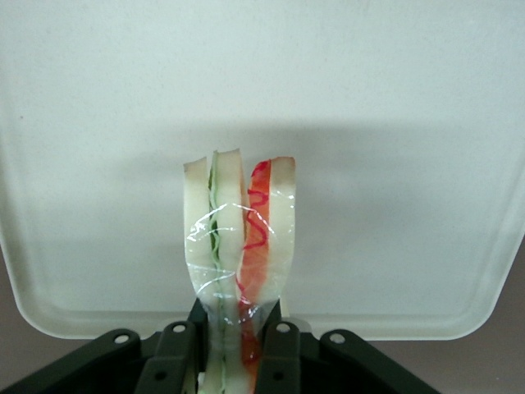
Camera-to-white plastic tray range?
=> Around 8.2 inches
